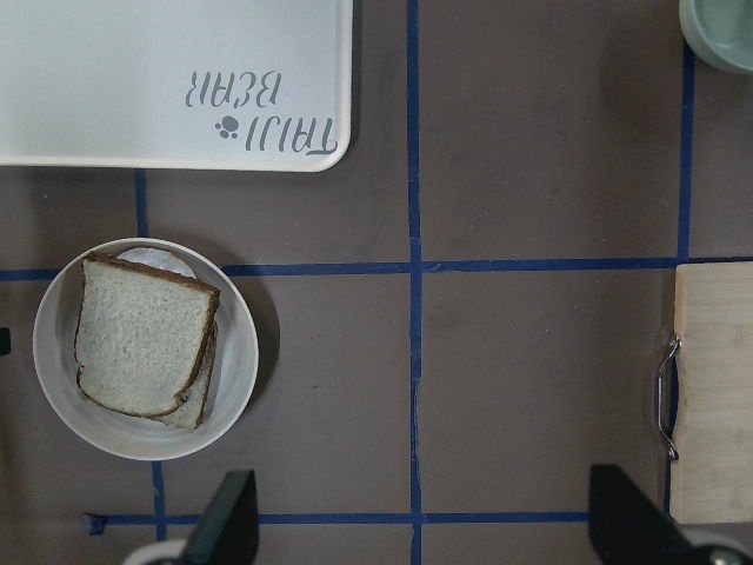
width across the plate near (126, 436) ... 0.199 meters
the plate near (126, 436) depth value ... 0.501 meters
